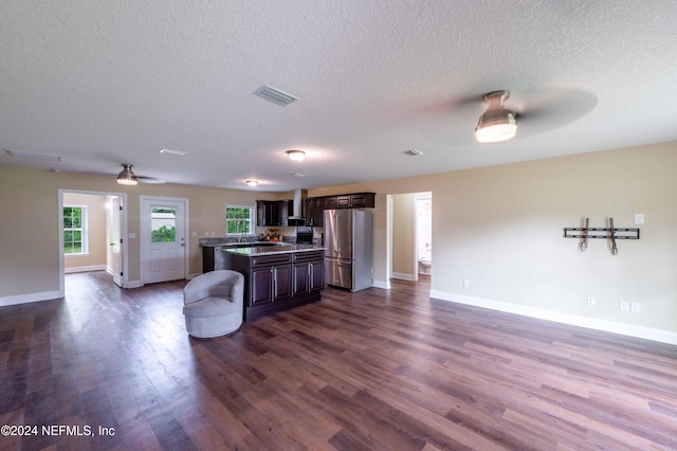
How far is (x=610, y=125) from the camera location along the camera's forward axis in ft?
8.89

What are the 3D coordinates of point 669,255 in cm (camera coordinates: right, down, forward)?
(408, 37, 330)

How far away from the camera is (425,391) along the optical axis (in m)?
2.36

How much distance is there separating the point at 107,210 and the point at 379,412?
952cm

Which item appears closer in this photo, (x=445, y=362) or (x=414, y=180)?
(x=445, y=362)

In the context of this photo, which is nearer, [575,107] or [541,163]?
[575,107]

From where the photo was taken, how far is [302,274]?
4.90 m

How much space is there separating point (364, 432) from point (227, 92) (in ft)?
8.80

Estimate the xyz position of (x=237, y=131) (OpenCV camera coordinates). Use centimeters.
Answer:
(-108, -100, 287)

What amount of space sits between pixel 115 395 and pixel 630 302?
589 cm

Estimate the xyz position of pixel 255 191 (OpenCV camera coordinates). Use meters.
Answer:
(-2.56, -1.06, 8.24)

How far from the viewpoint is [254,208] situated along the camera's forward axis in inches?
332

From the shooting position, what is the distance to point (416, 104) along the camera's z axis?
2221 mm

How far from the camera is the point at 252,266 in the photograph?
163 inches

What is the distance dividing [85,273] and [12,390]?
22.6 ft

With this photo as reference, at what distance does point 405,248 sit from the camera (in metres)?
7.03

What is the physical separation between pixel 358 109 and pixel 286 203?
599 cm

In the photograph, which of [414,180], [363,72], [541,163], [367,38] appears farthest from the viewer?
[414,180]

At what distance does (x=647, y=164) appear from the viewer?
3393 mm

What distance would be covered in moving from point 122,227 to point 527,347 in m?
7.91

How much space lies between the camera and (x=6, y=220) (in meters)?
4.72

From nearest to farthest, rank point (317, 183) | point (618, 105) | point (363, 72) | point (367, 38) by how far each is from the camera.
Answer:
1. point (367, 38)
2. point (363, 72)
3. point (618, 105)
4. point (317, 183)

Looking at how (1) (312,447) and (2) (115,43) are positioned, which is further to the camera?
(1) (312,447)
